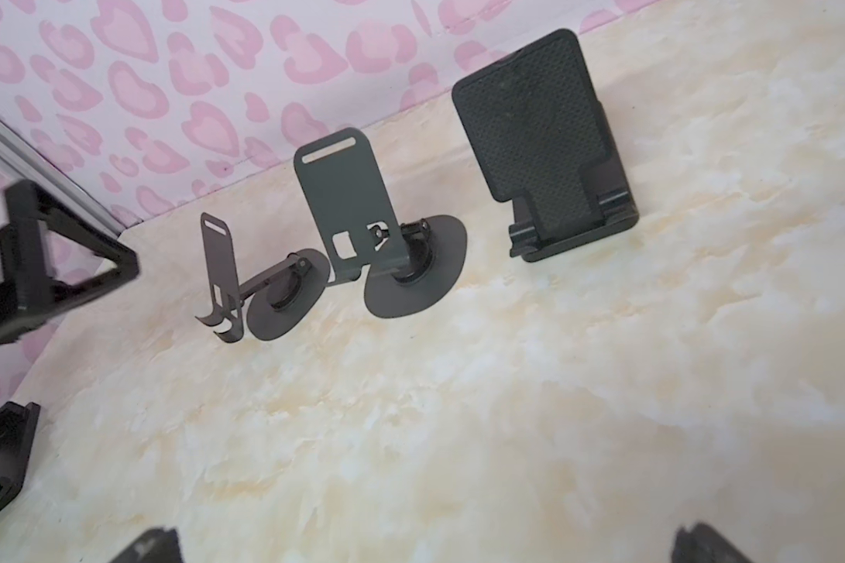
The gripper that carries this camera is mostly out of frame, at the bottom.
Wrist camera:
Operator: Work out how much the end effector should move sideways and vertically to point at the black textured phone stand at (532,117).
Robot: Right 61 millimeters and up 27 millimeters.
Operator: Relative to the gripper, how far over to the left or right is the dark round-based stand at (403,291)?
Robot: Left 9 millimeters.
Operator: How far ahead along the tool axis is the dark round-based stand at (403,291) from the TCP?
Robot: 247 millimeters.
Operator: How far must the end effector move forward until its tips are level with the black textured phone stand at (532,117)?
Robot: 213 millimeters.
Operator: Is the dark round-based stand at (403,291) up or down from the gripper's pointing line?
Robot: Down.
